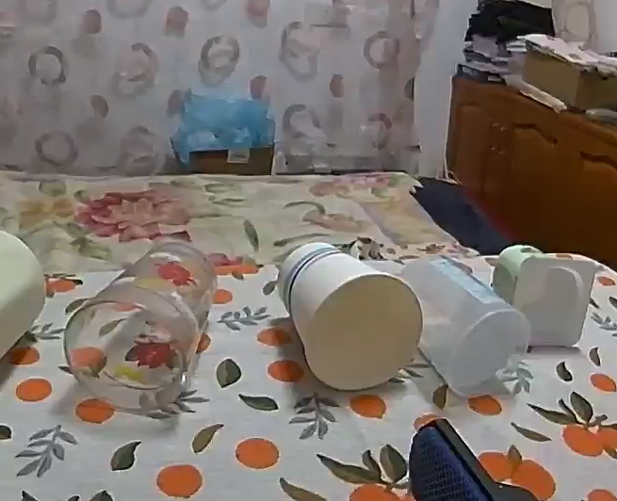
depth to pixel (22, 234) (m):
1.10
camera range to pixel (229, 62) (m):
2.13
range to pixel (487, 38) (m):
2.21
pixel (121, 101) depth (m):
2.06
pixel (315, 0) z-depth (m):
2.10
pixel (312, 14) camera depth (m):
2.12
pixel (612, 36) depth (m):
1.94
